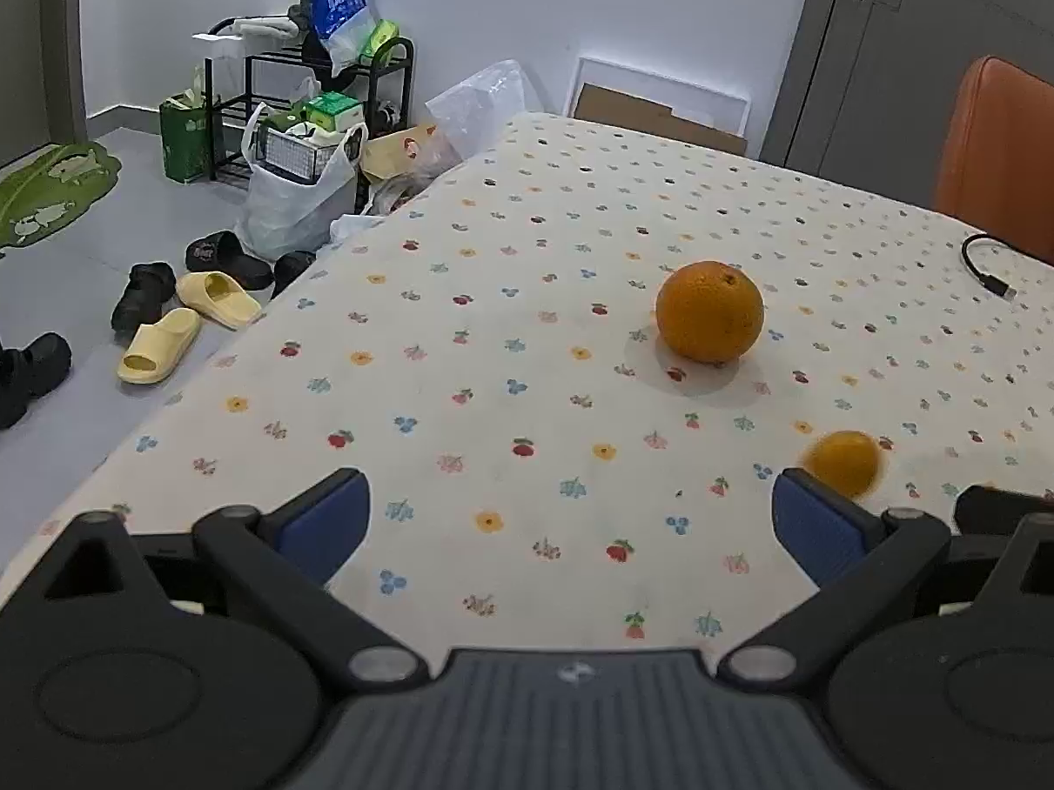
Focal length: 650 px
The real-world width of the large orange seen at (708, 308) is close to 42 mm.
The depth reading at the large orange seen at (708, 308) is 237 mm.
